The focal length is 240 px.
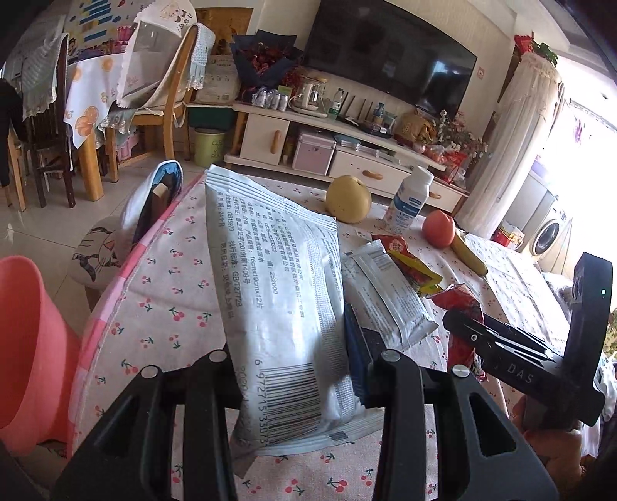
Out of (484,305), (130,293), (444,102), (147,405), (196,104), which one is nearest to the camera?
(147,405)

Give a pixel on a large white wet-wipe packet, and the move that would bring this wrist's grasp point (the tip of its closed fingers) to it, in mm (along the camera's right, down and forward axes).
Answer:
(278,293), offset (-10, -19, -40)

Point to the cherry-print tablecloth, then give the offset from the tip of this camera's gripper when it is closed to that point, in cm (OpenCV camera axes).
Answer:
(166,308), offset (-14.0, 2.3, 7.5)

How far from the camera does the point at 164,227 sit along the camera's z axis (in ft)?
0.936

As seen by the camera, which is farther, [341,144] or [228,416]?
[341,144]

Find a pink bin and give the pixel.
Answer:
[27, 347]

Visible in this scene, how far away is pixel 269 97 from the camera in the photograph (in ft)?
3.610

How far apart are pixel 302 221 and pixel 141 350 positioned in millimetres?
188

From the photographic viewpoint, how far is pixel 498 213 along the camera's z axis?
4.780 ft

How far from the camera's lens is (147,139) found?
1362mm

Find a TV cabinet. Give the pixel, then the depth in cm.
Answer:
[347, 150], 133.0 cm

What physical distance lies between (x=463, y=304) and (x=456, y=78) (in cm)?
194.6

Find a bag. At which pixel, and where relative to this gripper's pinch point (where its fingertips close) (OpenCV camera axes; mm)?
(154, 200), offset (-275, -128, 233)

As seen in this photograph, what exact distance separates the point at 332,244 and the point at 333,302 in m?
0.038

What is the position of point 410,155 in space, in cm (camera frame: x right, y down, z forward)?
(69.7, -63.3, 136.0)

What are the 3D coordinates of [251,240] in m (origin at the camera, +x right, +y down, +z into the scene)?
(-0.021, -0.004, 0.094)

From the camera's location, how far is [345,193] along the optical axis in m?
0.376

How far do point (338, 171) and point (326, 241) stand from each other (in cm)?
138.3

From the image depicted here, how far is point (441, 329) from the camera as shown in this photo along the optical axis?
282 millimetres

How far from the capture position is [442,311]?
31.1 cm

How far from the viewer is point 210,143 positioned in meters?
1.279

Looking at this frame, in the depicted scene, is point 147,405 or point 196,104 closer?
point 147,405
